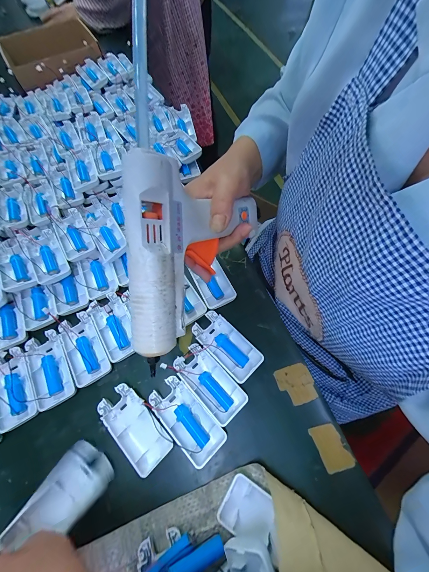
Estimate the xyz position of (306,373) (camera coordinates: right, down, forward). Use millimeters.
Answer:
(115, 110, 305)

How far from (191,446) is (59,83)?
78.9 centimetres

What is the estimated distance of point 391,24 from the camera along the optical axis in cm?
15.3

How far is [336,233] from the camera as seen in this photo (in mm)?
189

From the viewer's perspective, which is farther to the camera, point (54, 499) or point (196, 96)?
point (196, 96)

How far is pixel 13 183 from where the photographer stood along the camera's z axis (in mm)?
432

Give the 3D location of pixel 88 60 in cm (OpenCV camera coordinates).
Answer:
(-30.0, -53.7, 57.7)

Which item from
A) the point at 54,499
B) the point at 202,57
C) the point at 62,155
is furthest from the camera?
the point at 202,57

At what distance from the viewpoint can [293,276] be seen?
27.8 cm

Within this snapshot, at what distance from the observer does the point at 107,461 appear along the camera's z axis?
0.870 ft

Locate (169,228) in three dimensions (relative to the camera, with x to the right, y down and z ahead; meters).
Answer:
(-0.039, -0.050, 0.212)

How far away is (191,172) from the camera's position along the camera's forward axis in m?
0.45

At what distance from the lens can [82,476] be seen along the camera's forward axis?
9.97 inches

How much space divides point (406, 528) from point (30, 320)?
0.44 meters

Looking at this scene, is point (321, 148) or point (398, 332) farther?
point (321, 148)

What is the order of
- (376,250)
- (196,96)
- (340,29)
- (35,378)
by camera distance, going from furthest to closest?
(196,96), (35,378), (340,29), (376,250)

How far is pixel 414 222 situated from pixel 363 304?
0.07 metres

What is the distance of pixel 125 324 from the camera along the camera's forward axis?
33.5 cm

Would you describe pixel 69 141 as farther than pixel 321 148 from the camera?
Yes

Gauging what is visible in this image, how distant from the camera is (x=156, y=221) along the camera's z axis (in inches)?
8.00

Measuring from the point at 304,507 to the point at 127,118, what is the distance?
67.5 cm

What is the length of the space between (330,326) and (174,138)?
447mm

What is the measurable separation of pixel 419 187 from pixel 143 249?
0.619 ft
